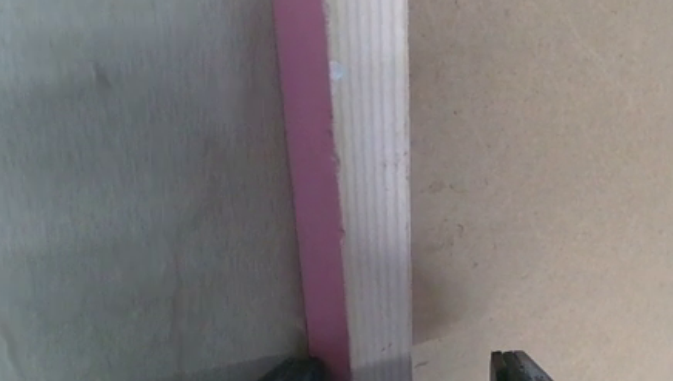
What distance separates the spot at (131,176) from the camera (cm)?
11.8cm
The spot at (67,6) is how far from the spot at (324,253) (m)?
0.061m
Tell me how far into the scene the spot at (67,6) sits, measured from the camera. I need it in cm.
10.6cm
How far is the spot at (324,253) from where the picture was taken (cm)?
13.6cm
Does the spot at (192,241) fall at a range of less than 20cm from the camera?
yes
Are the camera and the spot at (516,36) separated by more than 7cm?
yes
